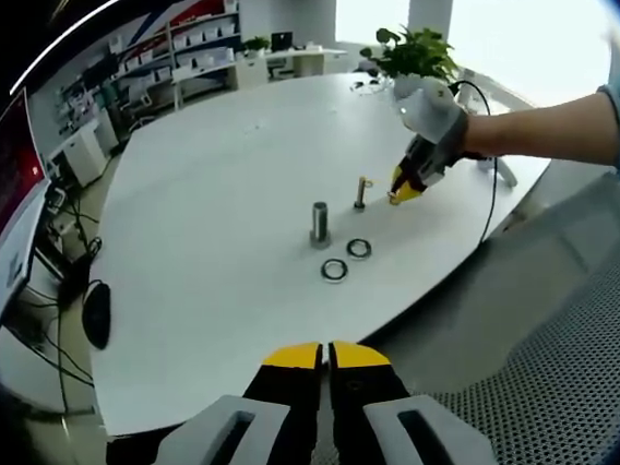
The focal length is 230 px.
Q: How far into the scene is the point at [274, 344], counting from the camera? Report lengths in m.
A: 0.241 metres
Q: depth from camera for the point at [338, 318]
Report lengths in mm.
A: 259 millimetres
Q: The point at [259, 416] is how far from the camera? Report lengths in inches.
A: 2.0 inches
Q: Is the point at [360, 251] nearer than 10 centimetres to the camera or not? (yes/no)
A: no
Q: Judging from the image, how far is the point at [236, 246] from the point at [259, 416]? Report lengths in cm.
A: 30.1 centimetres
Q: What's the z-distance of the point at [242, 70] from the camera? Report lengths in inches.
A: 94.3 inches
